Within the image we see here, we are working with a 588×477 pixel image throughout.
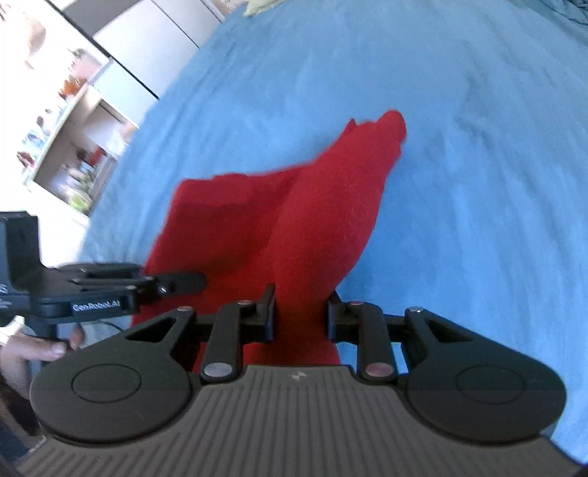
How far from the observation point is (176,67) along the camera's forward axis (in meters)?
1.111

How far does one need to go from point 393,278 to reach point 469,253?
0.054m

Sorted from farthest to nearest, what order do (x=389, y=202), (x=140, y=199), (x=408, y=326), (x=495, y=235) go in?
(x=140, y=199) > (x=389, y=202) > (x=495, y=235) > (x=408, y=326)

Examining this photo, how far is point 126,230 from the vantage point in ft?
1.420

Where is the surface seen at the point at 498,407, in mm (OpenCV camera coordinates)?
(42, 36, 38)

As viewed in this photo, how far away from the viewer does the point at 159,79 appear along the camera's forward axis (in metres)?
1.024

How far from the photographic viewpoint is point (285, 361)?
0.109 metres

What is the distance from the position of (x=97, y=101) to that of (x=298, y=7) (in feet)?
2.707

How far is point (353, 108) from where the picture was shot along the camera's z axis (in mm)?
270

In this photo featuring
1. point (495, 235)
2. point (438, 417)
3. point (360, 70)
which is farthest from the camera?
point (360, 70)

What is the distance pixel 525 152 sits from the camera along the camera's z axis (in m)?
0.150

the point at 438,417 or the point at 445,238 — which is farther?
the point at 445,238

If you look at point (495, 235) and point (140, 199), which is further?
point (140, 199)

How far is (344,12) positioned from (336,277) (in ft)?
2.121

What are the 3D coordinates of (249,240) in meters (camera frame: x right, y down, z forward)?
(-0.038, 0.003, 0.209)

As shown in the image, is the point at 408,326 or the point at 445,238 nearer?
the point at 408,326

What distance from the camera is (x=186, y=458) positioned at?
1.29 inches

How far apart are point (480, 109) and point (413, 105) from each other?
0.068 m

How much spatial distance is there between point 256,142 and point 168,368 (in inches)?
12.42

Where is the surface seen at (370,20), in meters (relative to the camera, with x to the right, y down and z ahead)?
(0.136, -0.409, 0.386)

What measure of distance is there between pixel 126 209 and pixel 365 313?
1.820 feet

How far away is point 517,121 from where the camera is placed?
162mm

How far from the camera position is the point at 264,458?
1.38 inches
